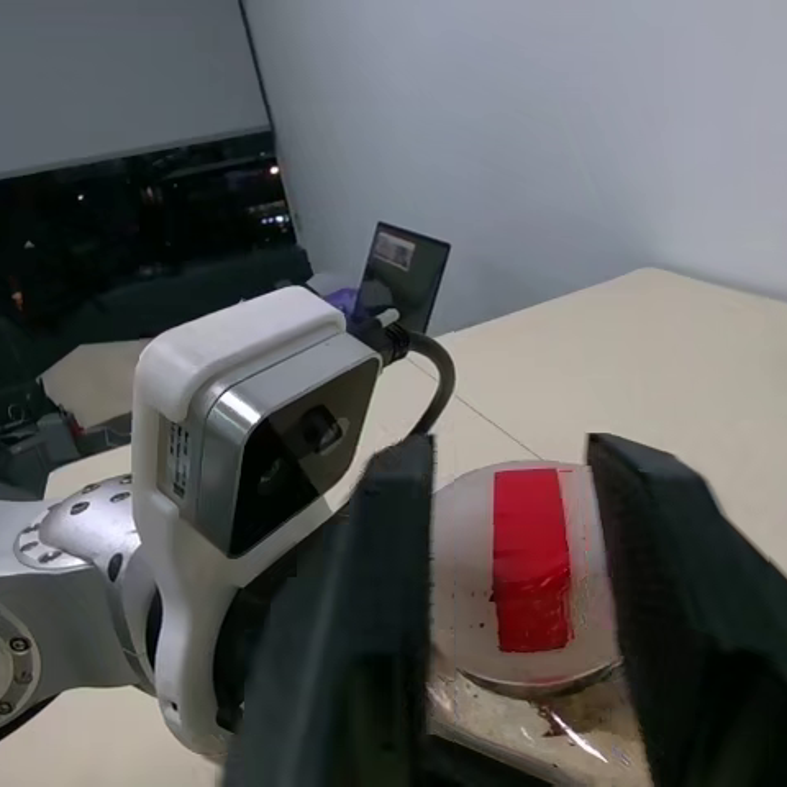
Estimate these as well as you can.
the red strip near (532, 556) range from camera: 11.1 cm
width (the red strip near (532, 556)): 1.3 cm
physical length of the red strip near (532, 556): 3.3 cm
